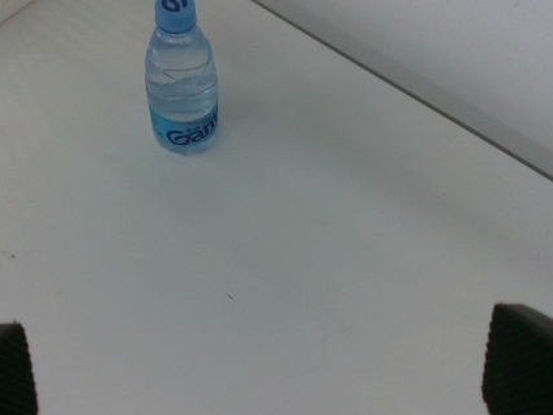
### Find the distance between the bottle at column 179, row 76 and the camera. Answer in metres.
0.479 m

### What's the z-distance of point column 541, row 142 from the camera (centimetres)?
65.1 cm

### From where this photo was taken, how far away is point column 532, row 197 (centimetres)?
59.6 cm

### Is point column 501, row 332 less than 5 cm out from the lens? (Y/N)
N

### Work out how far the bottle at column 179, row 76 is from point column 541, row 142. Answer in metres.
0.399 m

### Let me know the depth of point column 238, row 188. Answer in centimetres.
55.9 cm

